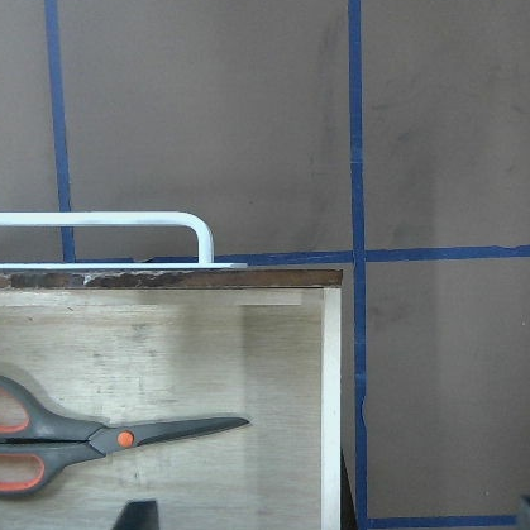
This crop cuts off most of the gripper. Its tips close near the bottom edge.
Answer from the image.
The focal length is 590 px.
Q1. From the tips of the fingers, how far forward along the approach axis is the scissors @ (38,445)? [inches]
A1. 8.6 inches

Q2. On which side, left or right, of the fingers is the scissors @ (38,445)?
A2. left

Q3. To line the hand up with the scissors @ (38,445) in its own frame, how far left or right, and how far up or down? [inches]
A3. left 7.0 inches and down 2.4 inches

